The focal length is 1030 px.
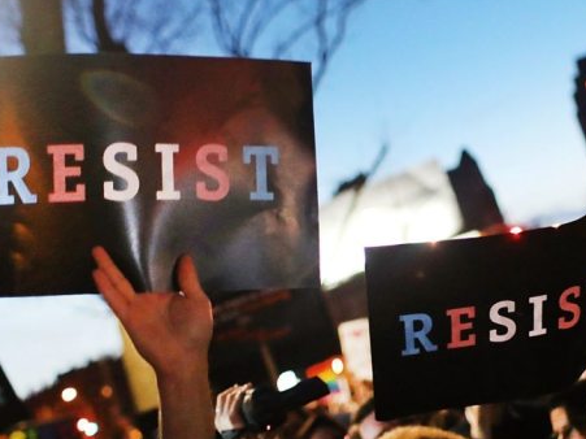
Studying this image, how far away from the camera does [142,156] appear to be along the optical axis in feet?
10.3

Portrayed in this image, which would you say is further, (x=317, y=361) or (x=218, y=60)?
(x=317, y=361)

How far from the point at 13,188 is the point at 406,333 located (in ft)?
4.23

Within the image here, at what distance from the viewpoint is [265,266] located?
3.22 meters

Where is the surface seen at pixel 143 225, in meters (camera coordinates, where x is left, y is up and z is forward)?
(0.44, -0.02, 3.12)

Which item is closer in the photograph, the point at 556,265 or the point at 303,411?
the point at 556,265

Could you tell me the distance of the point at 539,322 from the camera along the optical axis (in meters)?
3.34

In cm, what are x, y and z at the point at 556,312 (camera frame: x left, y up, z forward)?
(-86, -30, 331)

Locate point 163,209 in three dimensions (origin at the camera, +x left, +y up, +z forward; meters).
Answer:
(0.39, 0.03, 3.15)

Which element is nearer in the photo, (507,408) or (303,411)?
(507,408)

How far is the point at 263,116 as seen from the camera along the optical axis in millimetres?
3293

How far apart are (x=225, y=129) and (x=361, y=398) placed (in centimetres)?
900

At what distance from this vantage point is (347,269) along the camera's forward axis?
77.2ft

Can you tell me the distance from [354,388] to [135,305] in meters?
12.8

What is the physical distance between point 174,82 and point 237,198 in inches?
15.6

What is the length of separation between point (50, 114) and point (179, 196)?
441 mm

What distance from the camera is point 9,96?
3.11 m

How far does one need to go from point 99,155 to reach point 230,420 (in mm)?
1024

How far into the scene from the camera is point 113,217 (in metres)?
3.10

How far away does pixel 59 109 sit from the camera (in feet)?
10.2

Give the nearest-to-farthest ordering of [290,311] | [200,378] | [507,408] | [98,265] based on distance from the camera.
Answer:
[200,378] < [98,265] < [507,408] < [290,311]

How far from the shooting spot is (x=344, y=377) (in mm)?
19716

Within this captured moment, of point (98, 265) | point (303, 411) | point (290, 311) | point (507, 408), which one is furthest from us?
point (290, 311)
